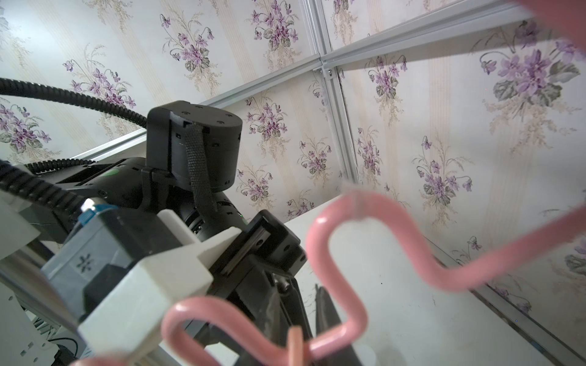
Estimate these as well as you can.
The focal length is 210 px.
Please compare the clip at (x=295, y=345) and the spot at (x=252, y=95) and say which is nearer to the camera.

clip at (x=295, y=345)

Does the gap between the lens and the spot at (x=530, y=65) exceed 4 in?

Yes.

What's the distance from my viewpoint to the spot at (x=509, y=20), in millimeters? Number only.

200

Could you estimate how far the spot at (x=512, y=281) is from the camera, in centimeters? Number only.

32.4

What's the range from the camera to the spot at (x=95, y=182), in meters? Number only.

0.171

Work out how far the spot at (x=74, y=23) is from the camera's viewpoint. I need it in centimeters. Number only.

44.6

